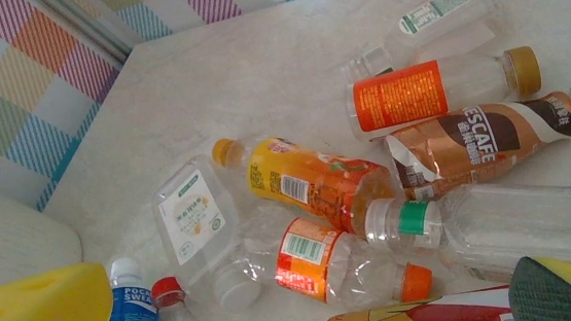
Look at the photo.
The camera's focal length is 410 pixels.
**Measuring x from the photo's centre, increasing to the left, is the orange-label bottle at pixel (417, 95)'s horizontal error positive or negative?**
negative

**Suppose the brown coffee bottle at pixel (473, 143) was accidentally set down in the crushed orange bottle at pixel (309, 179)'s spot. To return it, should it go right or left in this view?**
right

**Of the crushed orange bottle at pixel (309, 179) or the brown coffee bottle at pixel (473, 143), which would a left-moving sweep hit last?**
the crushed orange bottle

